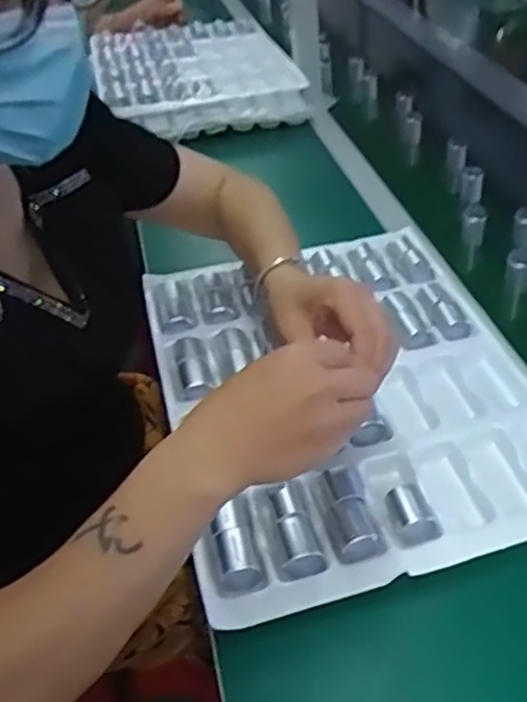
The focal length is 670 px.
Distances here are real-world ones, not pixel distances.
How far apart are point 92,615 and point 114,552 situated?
3.6cm

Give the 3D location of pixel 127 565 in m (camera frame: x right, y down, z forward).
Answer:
(-0.072, 0.118, 0.364)

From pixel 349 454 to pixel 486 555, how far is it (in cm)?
14.4

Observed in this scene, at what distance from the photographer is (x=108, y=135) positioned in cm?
63.1

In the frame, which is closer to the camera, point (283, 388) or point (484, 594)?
point (283, 388)

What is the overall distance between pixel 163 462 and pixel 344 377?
0.117m

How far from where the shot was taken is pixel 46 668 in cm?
35.5

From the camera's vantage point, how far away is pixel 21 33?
38.7 cm

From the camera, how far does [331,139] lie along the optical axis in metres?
1.126

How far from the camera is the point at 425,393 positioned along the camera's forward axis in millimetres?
582

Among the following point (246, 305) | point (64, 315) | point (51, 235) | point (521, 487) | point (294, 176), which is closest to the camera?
point (521, 487)

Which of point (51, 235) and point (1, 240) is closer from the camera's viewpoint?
point (1, 240)

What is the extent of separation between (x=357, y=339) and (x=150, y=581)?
8.56 inches

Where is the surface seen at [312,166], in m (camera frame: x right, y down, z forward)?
(0.087, -0.290, 1.140)

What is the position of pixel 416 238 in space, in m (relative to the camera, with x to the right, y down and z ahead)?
(0.176, -0.124, 0.765)

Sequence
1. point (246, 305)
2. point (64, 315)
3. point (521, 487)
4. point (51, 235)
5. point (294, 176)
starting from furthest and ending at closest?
point (294, 176)
point (246, 305)
point (51, 235)
point (64, 315)
point (521, 487)

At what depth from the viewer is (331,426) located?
1.311ft

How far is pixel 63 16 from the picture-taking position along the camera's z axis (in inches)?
15.43

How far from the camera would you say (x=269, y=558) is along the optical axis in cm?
47.6

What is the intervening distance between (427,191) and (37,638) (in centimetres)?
92.7

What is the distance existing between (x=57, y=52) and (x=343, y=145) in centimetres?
78.1

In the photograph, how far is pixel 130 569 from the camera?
0.364m

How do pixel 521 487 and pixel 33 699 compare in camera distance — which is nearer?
pixel 33 699
